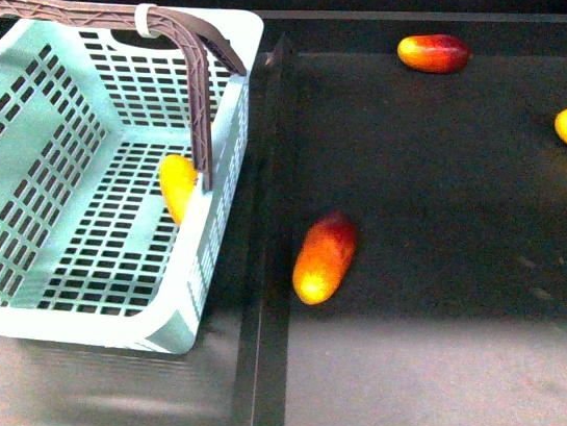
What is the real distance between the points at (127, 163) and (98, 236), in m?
0.12
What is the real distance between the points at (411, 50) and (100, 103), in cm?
49.0
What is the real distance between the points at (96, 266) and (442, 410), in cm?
43.0
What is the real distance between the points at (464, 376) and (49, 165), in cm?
55.9
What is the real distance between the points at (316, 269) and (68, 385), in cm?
29.2
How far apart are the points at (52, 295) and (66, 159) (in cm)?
17.9
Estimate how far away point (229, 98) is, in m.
0.38
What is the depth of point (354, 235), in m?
0.49
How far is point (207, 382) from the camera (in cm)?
42.8
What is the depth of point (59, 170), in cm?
52.8
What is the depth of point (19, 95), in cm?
46.8
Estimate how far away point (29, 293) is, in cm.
46.0
